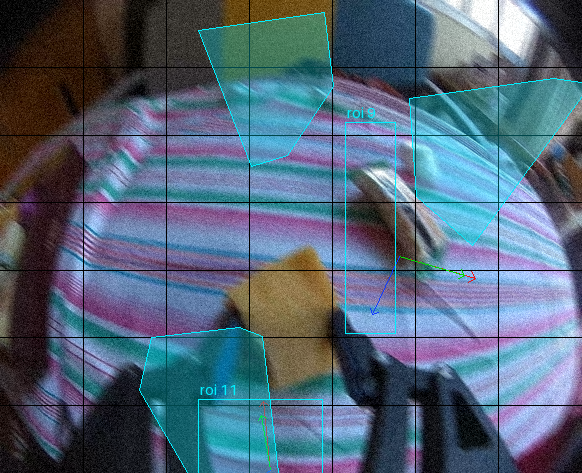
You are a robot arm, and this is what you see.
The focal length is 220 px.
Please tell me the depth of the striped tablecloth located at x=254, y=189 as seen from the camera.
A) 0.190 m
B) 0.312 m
A
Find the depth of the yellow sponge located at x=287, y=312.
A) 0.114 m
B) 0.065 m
A
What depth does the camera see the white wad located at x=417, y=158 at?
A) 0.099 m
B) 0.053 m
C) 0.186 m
C
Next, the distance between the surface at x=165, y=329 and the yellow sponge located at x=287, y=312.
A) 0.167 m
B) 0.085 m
B
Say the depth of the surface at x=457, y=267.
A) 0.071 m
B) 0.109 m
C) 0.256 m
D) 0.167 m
D
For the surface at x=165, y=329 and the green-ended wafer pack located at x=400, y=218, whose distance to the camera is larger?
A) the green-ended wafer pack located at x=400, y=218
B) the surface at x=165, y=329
A
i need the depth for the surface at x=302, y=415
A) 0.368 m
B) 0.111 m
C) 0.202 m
B
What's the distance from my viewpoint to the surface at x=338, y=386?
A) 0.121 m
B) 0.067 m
A
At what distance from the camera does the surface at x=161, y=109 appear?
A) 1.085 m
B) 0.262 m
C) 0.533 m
B
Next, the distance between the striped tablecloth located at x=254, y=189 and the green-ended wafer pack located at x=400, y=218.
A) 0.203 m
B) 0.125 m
B
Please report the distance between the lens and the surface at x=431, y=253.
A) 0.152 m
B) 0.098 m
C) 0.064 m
A
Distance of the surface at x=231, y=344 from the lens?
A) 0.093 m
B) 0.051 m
A
